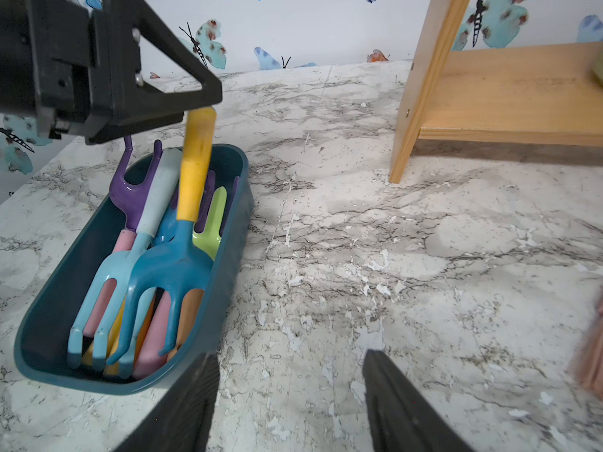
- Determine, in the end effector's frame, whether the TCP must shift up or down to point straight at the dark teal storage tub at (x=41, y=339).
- down
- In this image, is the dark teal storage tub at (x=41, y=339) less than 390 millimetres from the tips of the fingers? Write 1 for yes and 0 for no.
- 1
